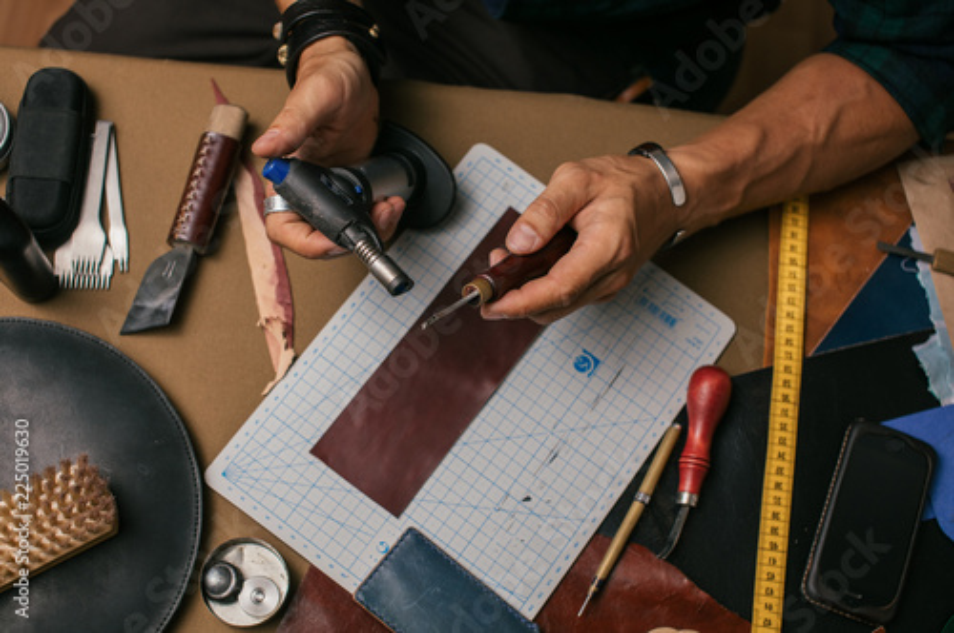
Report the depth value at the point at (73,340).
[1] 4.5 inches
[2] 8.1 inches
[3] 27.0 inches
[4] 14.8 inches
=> 3
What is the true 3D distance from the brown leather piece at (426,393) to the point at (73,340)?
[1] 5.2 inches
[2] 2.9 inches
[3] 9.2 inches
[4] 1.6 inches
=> 3
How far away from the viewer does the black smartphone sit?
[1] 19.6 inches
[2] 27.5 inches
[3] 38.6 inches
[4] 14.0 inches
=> 2
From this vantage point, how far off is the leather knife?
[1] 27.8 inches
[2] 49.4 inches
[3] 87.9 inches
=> 1
